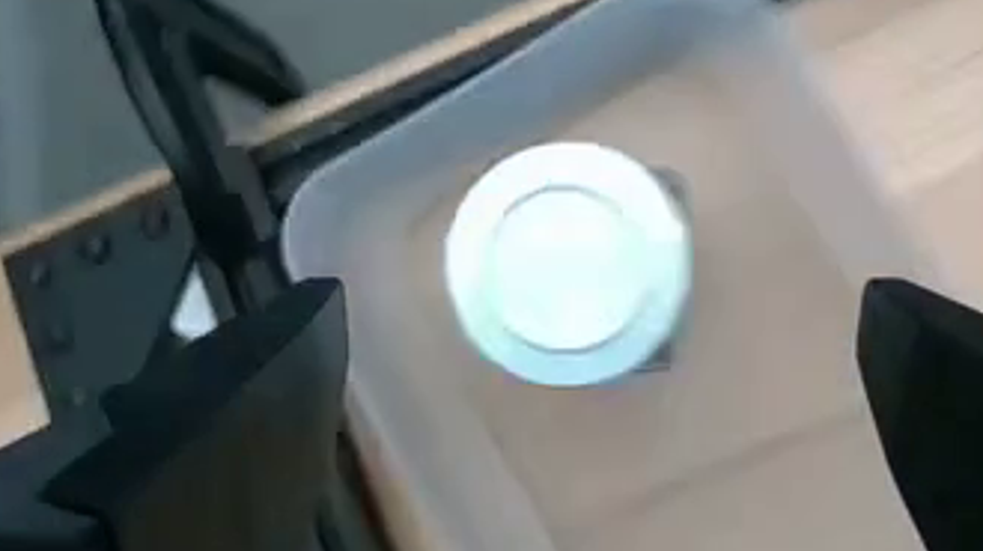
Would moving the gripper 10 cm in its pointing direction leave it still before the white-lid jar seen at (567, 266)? No.
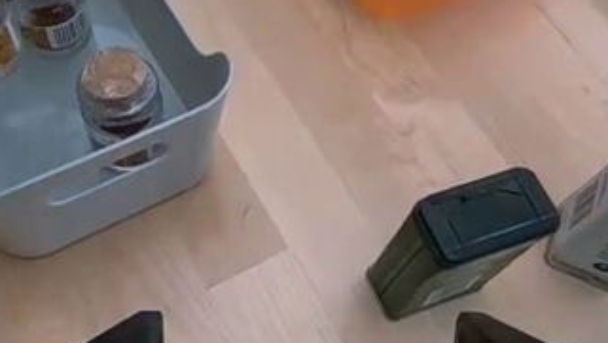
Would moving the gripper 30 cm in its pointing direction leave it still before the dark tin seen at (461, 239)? No.
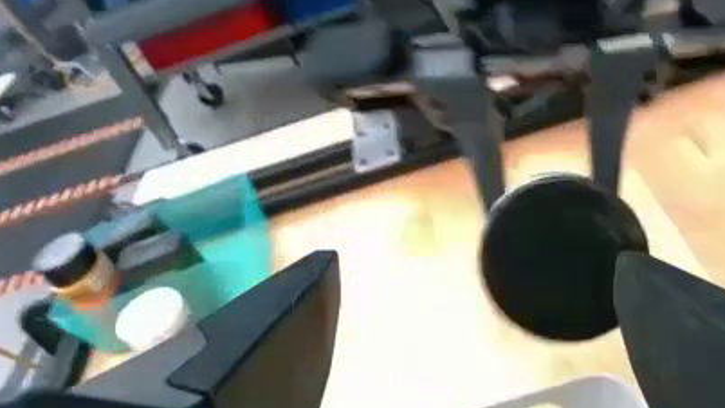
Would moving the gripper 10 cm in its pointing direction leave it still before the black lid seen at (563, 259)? No.
